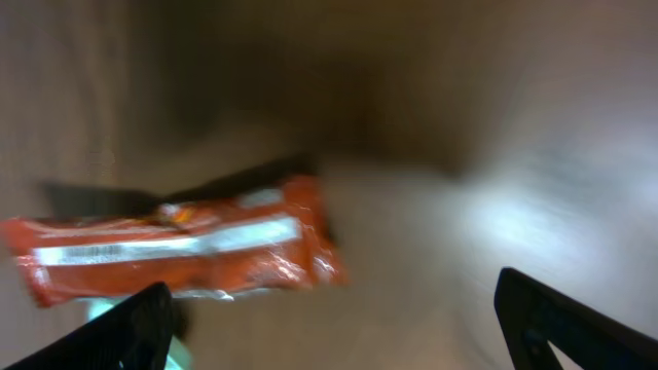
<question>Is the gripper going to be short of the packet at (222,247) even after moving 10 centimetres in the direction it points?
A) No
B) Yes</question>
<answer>A</answer>
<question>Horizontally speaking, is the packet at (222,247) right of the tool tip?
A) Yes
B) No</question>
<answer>B</answer>
